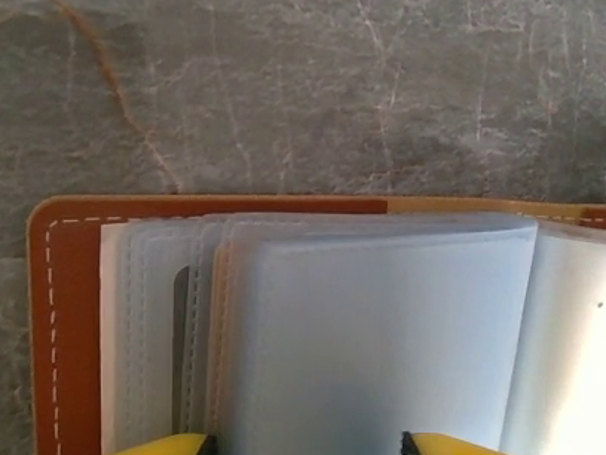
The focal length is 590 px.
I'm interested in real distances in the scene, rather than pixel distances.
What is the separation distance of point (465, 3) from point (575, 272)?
2.07 inches

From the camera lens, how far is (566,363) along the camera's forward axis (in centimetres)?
10.9

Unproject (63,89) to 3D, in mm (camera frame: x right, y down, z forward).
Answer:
(-34, -19, 82)

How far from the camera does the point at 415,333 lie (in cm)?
9.7

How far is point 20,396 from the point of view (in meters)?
0.09

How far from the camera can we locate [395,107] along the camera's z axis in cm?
10.4

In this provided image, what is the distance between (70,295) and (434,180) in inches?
2.63

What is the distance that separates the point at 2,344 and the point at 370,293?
2.22 inches

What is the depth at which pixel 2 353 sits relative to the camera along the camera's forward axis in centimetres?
8.6

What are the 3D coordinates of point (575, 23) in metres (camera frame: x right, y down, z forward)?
(0.054, -0.040, 0.115)

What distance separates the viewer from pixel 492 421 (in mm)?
110

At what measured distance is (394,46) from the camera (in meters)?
0.10

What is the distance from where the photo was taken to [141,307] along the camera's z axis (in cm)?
9.0

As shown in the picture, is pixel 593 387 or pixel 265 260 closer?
pixel 265 260

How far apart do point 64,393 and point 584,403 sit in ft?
0.31

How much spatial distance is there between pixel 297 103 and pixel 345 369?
44 mm

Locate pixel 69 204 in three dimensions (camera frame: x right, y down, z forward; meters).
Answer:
(-0.034, -0.003, 0.085)

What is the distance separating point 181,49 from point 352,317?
1.89 inches

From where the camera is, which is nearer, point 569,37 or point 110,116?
point 110,116

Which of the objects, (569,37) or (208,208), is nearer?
(208,208)

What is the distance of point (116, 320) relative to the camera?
0.294 feet
